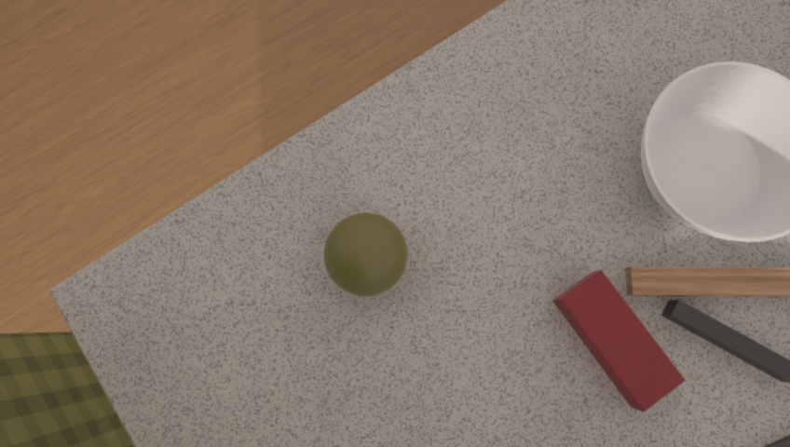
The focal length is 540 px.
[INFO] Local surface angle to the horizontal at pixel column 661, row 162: 0°
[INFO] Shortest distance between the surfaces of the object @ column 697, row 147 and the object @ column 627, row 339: 56mm
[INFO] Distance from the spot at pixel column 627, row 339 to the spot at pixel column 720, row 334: 64mm
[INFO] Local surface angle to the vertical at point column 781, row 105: 21°
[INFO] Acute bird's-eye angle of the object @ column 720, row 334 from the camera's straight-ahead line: 56°
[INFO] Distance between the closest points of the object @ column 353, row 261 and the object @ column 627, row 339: 103mm
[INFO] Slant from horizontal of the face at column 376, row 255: 21°
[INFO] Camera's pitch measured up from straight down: 10°
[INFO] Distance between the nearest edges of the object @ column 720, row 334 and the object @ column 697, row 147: 46mm
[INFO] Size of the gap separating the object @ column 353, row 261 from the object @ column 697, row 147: 160mm
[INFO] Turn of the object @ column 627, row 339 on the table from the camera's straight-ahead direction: 30°
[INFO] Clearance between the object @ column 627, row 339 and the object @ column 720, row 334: 21mm
